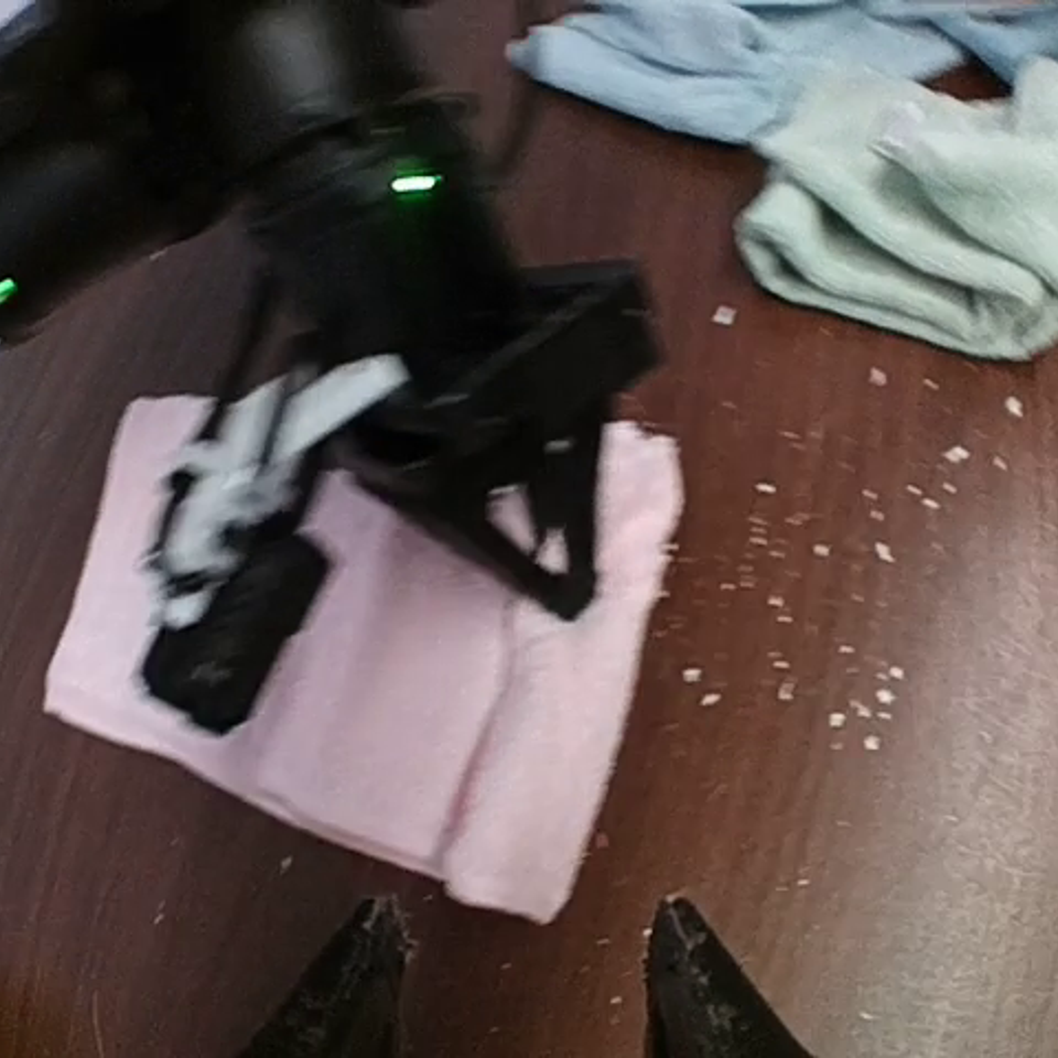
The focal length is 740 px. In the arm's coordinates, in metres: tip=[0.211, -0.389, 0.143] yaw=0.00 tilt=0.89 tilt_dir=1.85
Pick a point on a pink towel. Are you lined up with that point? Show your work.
Pink towel: pixel (437, 726)
Going straight down, the gripper lands at: (655, 894)
Offset right in the image ≈ -0.070 m
Offset up in the image ≈ 0.056 m
Image right, in the arm's axes = (cos(yaw), sin(yaw)) = (cos(0.00), sin(0.00)) = (1.000, 0.000)
Image up, in the arm's axes = (-sin(yaw), cos(yaw)) = (0.000, 1.000)
Move = offset right × image right + offset up × image up = -0.070 × (1.000, 0.000) + 0.056 × (0.000, 1.000) = (-0.070, 0.056) m
Target = tip + move = (0.211, -0.389) + (-0.070, 0.056) = (0.141, -0.333) m
Distance to move = √((-0.070)² + 0.056²) = 0.090 m
Lined up (within 0.02 m)? 0.090 ≥ 0.02, so no
